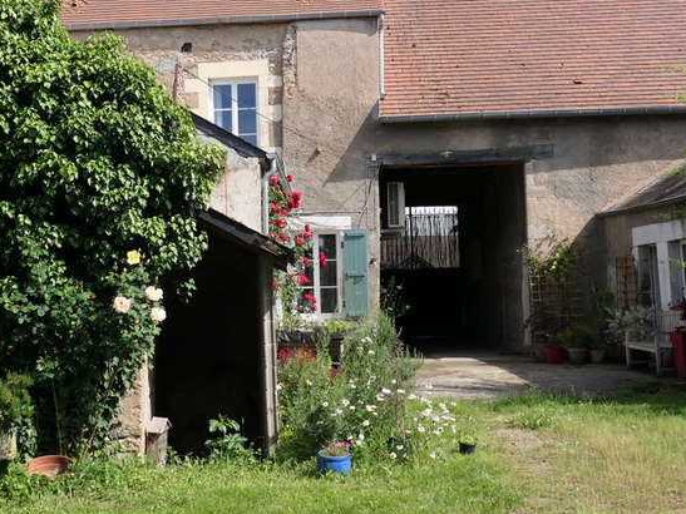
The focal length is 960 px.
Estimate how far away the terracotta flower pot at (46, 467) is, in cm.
682.4
